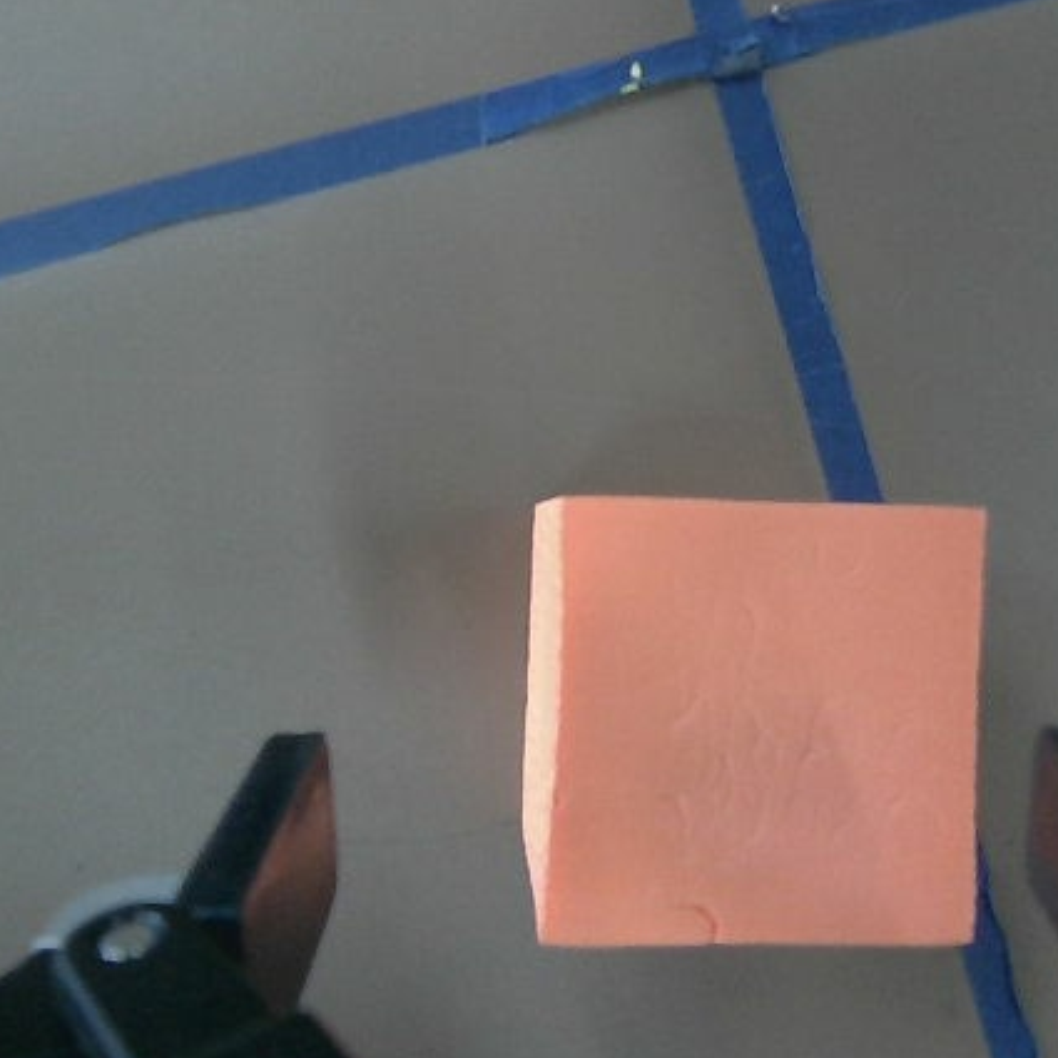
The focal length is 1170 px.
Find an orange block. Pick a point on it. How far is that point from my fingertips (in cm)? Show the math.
Where the fingertips would meet: at (679, 769), depth: about 15.9 cm
Orange block: at (755, 730), depth: about 16.1 cm
Ahead = object depth - fingertip depth = 16.1 - 15.9 = 0.2 cm
Right of the fingertips: about 1.1 cm
Down from the fingertips: about -0.5 cm
Distance = sqrt(ahead^2 + right^2 + down^2) = sqrt(0.2^2 + 1.1^2 + (-0.5)^2) = 1.2 cm
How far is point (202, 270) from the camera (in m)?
0.216
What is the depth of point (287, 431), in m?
0.216
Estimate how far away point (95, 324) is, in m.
0.214
